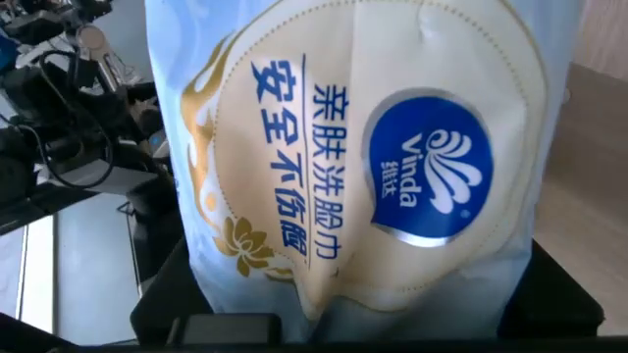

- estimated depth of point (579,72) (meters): 0.523
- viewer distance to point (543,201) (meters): 0.449
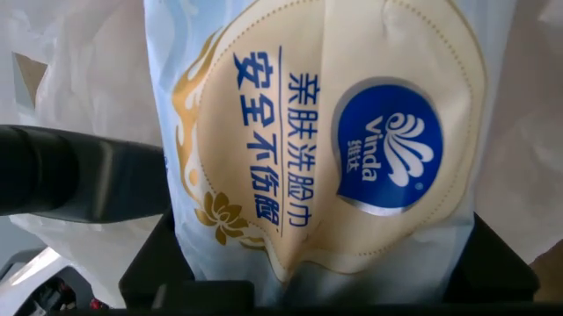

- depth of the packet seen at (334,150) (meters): 0.055
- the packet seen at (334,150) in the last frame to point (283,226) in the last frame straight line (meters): 0.020
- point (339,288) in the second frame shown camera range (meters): 0.069
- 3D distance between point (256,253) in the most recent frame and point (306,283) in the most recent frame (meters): 0.015
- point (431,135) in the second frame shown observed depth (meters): 0.055
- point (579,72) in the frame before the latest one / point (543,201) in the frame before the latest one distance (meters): 0.248
